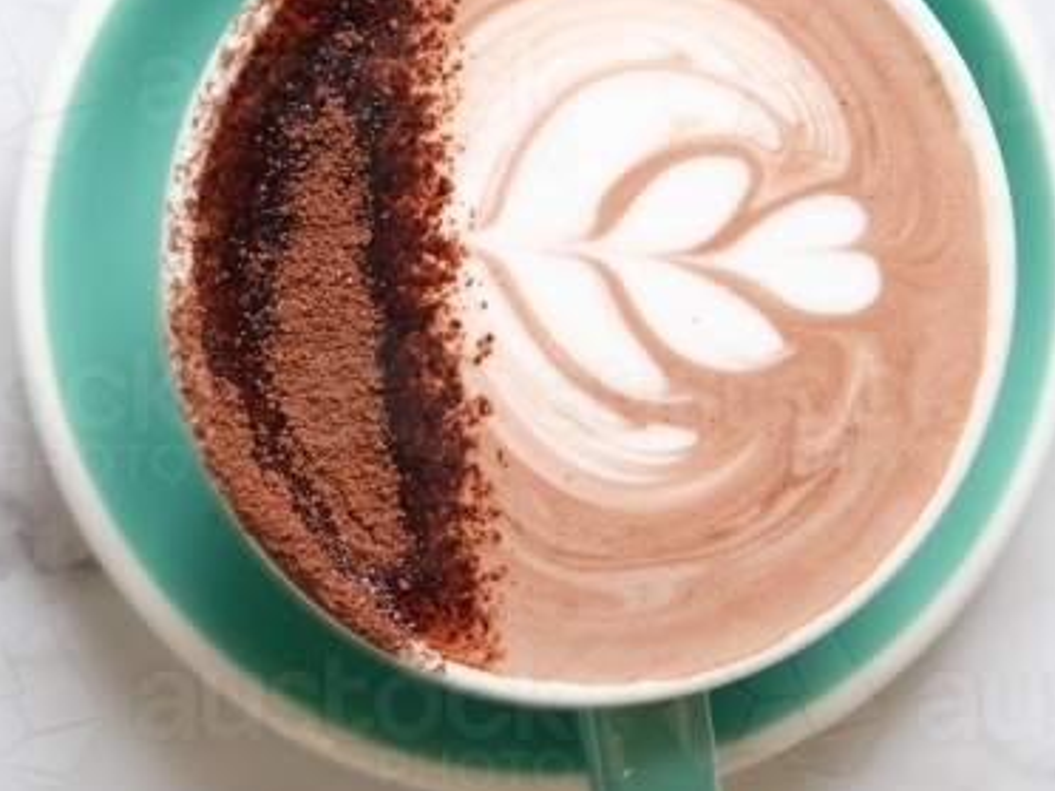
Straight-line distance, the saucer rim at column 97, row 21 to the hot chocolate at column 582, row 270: 7.8 cm.
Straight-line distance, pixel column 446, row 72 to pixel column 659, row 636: 7.3 cm.
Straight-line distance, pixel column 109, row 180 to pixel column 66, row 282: 1.5 cm.
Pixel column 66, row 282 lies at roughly 35.4 cm from the camera.
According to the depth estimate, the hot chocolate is 31.9 cm from the camera.
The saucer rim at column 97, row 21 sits 35.0 cm from the camera.
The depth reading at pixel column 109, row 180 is 35.5 cm.
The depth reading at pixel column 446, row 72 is 32.2 cm.
